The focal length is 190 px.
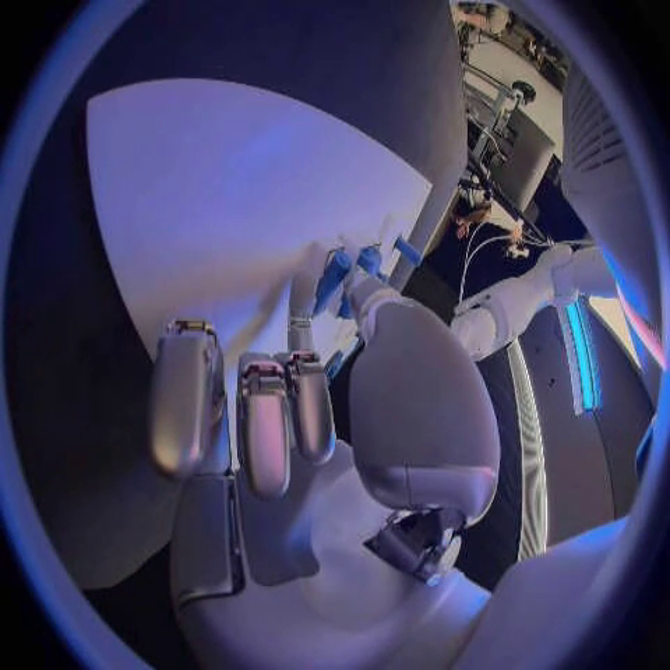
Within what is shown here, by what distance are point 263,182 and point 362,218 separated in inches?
4.22

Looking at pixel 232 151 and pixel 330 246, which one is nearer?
pixel 232 151

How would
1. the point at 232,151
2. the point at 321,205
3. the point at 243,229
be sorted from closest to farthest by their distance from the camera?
the point at 232,151
the point at 243,229
the point at 321,205

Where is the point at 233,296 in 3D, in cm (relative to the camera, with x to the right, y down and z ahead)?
(-5.4, -1.7, 9.6)

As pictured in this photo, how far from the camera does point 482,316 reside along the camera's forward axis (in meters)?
0.31

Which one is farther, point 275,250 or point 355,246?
point 355,246

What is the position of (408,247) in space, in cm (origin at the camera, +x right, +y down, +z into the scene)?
(10.9, -9.6, 24.1)

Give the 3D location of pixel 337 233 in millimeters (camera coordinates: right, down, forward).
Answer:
(5, -63, 142)

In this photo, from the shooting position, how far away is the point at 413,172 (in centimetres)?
18.5

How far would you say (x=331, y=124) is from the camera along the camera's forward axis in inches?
3.12

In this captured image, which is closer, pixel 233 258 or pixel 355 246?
pixel 233 258

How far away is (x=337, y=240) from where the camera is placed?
146 millimetres

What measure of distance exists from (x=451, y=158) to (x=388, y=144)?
0.31 m

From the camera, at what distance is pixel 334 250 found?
0.13 meters

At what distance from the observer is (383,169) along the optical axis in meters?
0.14

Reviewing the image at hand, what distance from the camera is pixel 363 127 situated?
0.10 metres

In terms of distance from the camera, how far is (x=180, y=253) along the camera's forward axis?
0.194 ft

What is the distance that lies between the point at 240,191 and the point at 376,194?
128 mm

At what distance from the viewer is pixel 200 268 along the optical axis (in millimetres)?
71

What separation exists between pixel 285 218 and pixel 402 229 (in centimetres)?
22.5

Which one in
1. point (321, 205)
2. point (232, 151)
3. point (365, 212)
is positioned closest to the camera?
point (232, 151)

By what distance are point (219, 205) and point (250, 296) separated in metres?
0.05

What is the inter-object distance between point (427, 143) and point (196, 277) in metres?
0.27
